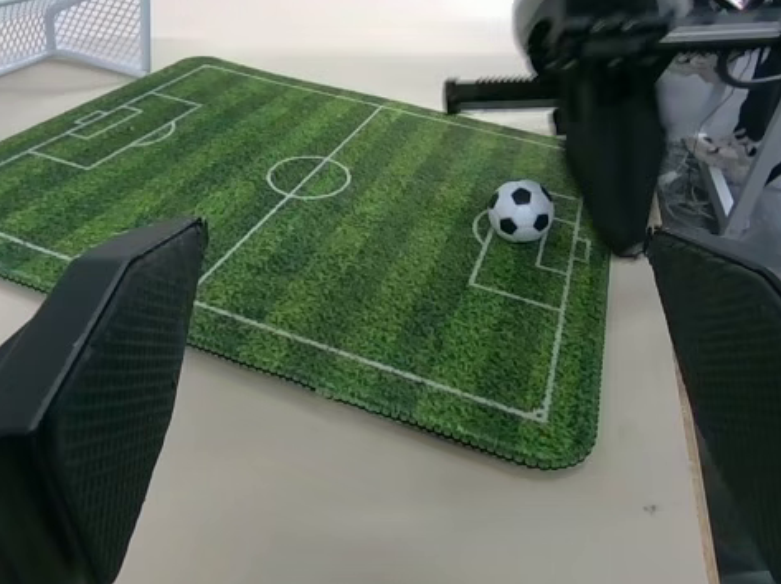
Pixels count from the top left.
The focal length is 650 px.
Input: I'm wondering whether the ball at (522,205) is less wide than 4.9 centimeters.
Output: yes
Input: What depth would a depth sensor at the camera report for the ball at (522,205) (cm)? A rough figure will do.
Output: about 24 centimeters
